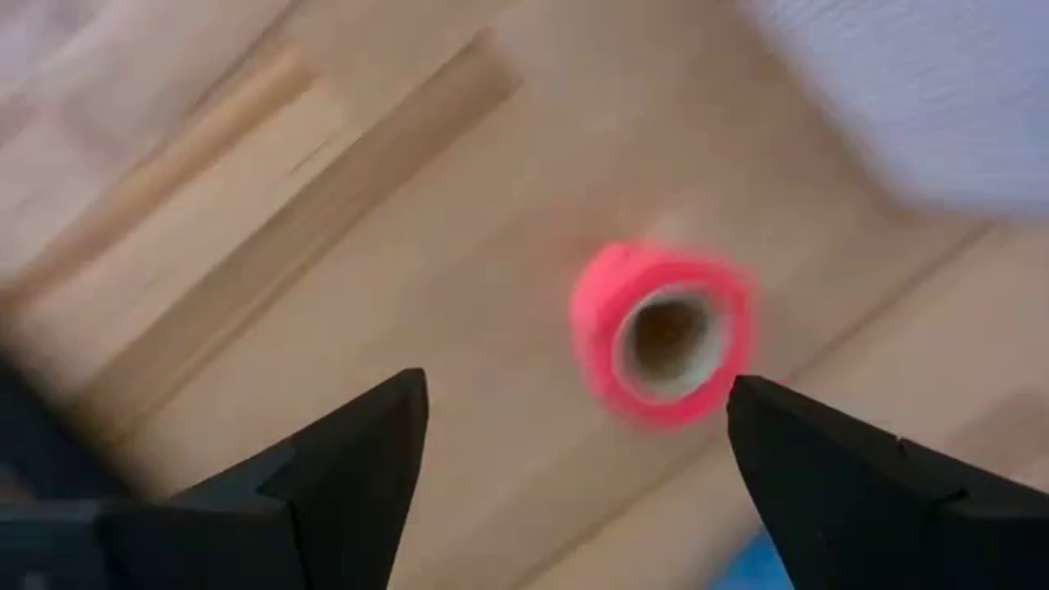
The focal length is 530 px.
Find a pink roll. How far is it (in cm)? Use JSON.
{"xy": [661, 302], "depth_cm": 18.3}
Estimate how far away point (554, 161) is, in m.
0.18
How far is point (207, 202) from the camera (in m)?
0.18
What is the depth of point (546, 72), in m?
0.18
